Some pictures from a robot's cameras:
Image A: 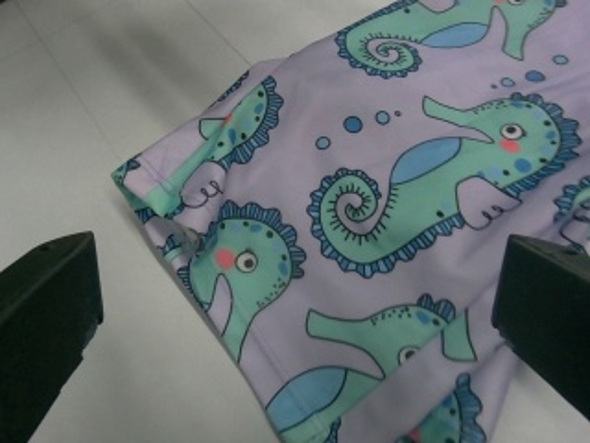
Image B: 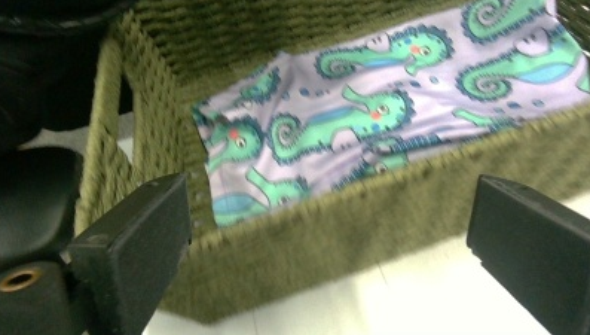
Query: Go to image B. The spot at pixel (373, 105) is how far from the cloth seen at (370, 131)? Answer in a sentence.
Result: The straight-line distance between the cloth seen at (370, 131) and the spot at pixel (373, 105) is 2.7 cm.
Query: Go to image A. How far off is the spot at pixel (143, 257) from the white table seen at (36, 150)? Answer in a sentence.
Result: From the white table seen at (36, 150) to the spot at pixel (143, 257) it is 9.5 cm.
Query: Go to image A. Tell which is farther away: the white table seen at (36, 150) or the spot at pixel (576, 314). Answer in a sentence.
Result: Of the white table seen at (36, 150) and the spot at pixel (576, 314), the more distant from the viewpoint is the white table seen at (36, 150).
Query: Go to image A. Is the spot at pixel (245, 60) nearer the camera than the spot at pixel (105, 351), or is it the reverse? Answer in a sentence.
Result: Of the spot at pixel (105, 351) and the spot at pixel (245, 60), the one nearer the lens is the spot at pixel (105, 351).
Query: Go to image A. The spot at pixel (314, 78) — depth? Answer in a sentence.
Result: As far as I can tell, the spot at pixel (314, 78) is 18.9 cm from the camera.
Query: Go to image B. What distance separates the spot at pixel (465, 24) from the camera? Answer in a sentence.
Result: The distance between the lens and the spot at pixel (465, 24) is 28.5 cm.
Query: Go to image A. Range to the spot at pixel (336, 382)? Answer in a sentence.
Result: Relative to the camera, the spot at pixel (336, 382) sits at a depth of 15.0 cm.
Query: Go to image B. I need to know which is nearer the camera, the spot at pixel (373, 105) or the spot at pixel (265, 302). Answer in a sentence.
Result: Between the spot at pixel (373, 105) and the spot at pixel (265, 302), the one more in the foreground is the spot at pixel (265, 302).
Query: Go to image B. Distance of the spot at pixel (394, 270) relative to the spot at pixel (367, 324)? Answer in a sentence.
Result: The distance from the spot at pixel (367, 324) to the spot at pixel (394, 270) is 4.0 cm.
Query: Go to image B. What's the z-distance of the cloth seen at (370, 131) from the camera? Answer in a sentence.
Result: The depth of the cloth seen at (370, 131) is 25.2 cm.
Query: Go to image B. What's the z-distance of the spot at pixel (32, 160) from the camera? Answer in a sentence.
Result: Along the camera's viewing axis, the spot at pixel (32, 160) is 24.0 cm out.
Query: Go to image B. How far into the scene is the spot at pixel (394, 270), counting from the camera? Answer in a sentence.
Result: The photo places the spot at pixel (394, 270) at a depth of 21.7 cm.
